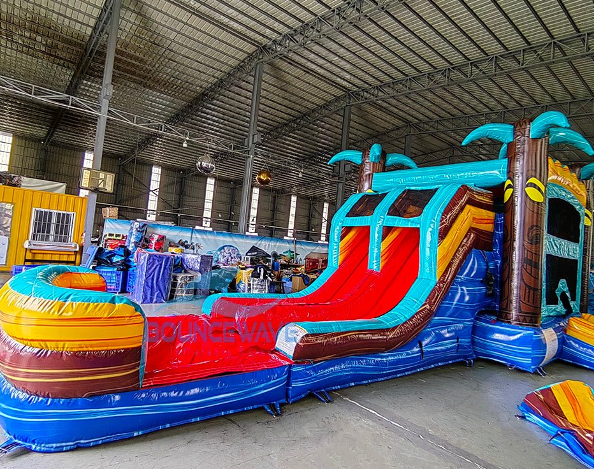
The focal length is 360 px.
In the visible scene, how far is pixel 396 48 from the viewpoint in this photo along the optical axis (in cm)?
958

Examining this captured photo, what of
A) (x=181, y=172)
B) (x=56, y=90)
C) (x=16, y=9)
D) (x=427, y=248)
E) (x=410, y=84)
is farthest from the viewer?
(x=181, y=172)

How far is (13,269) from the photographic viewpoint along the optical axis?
8641mm

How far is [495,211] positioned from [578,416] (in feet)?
9.18

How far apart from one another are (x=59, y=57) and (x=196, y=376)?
40.2 ft

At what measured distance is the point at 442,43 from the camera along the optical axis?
358 inches

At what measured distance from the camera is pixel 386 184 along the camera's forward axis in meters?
5.89

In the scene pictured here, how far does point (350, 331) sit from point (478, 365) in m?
2.23

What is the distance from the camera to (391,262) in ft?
15.2

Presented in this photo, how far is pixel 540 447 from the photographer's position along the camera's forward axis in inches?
94.4

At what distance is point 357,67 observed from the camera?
1068cm

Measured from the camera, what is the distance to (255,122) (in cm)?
1104

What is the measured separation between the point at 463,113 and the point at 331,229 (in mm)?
10037

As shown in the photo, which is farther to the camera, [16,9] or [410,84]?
[410,84]

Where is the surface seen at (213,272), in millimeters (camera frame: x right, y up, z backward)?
(-1859, -845, -8222)

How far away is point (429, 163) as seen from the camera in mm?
17627

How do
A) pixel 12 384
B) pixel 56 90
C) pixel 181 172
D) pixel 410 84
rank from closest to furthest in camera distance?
pixel 12 384
pixel 410 84
pixel 56 90
pixel 181 172

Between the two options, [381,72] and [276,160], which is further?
[276,160]

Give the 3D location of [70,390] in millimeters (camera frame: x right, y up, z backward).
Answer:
(-1174, -813, -1942)

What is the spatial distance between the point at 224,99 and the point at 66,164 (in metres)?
11.3

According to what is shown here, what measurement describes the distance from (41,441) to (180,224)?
68.5 ft

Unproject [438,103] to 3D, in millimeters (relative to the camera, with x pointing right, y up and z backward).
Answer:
(4818, 4439, -12185)
